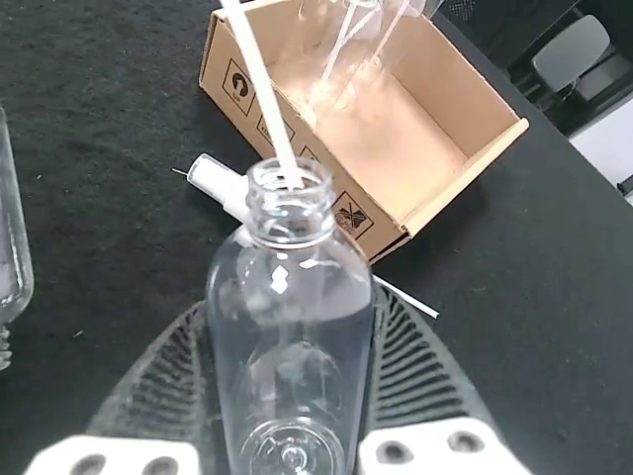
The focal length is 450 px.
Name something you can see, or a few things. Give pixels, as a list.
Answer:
- clear bottle (290, 336)

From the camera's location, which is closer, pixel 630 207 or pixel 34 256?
pixel 34 256

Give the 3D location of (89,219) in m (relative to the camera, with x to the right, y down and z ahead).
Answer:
(-0.104, -0.007, 0.212)

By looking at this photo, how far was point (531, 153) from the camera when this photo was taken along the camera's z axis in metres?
0.37

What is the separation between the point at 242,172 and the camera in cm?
25.5

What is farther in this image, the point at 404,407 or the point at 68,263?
the point at 68,263

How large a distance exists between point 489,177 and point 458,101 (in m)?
0.06

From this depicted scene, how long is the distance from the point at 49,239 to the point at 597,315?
1.134ft

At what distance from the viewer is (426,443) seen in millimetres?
78

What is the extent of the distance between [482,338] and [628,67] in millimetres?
1223

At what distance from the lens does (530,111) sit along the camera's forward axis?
395mm

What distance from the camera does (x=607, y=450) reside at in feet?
0.90

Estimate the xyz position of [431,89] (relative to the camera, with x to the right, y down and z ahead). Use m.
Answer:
(0.087, -0.104, 0.327)

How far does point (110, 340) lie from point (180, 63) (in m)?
0.17

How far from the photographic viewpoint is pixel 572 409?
0.904ft

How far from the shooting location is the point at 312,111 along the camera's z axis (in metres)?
0.29

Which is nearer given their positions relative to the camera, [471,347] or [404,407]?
[404,407]

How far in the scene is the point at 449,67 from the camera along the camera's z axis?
0.31 metres
